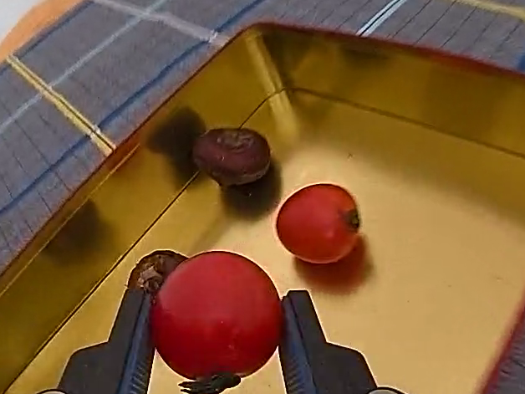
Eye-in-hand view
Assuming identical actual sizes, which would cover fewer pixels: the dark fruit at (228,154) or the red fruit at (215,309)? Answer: The dark fruit.
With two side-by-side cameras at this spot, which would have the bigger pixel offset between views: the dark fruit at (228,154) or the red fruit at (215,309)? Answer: The red fruit.
